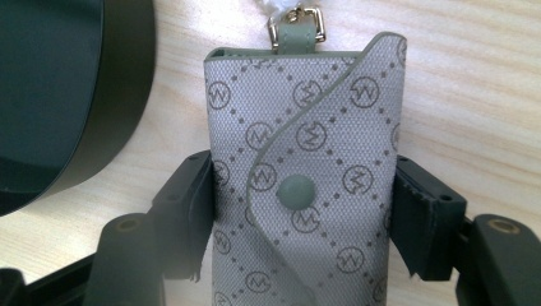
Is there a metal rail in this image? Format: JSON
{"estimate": false}
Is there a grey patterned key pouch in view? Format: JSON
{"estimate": true}
